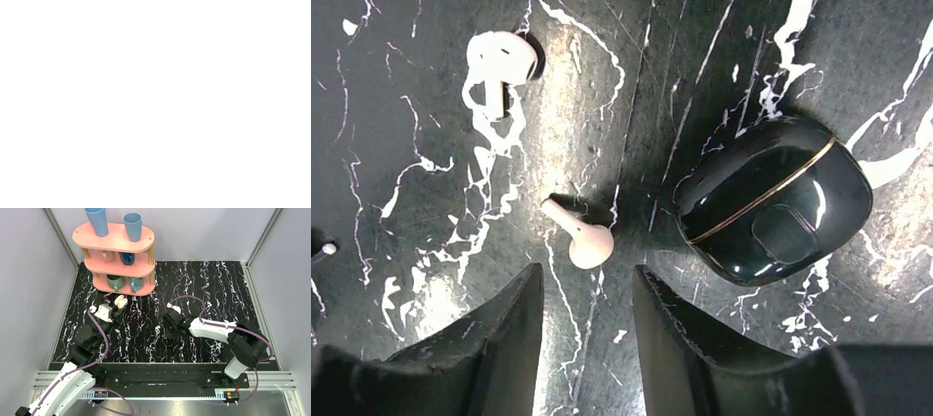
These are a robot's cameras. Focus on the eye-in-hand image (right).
- The glossy black case seen at (772, 199) sits on which side of the fingers, left or right?
= right
